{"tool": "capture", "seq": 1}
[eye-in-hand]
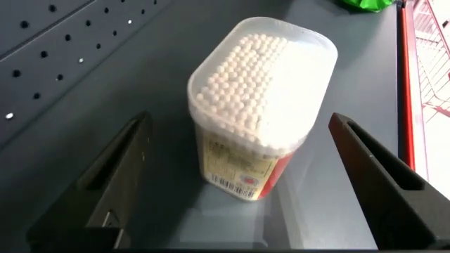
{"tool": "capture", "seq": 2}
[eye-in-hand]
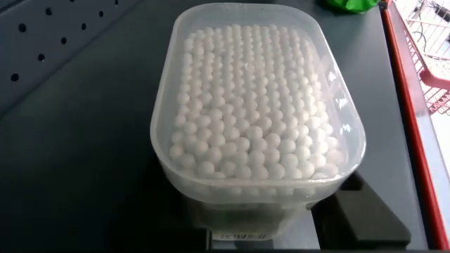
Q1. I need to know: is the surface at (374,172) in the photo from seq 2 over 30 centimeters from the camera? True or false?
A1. false

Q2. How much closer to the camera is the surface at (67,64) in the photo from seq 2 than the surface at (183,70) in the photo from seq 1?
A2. 4 centimeters

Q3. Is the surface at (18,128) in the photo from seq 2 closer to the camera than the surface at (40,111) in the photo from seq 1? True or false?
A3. true

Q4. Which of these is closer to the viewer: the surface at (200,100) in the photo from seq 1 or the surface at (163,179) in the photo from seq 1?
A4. the surface at (200,100) in the photo from seq 1

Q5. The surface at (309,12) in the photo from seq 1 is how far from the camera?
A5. roughly 29 centimeters

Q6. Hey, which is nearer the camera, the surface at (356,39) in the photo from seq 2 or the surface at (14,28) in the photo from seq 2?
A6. the surface at (14,28) in the photo from seq 2

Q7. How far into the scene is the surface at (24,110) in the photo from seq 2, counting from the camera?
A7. roughly 16 centimeters

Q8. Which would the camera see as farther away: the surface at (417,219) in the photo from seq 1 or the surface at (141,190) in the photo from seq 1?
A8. the surface at (141,190) in the photo from seq 1

